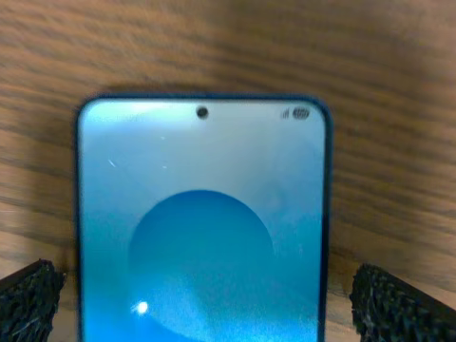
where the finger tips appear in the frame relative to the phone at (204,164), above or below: below
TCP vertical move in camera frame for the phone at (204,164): up
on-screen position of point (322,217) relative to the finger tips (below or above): above
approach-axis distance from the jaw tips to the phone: 1 centimetre
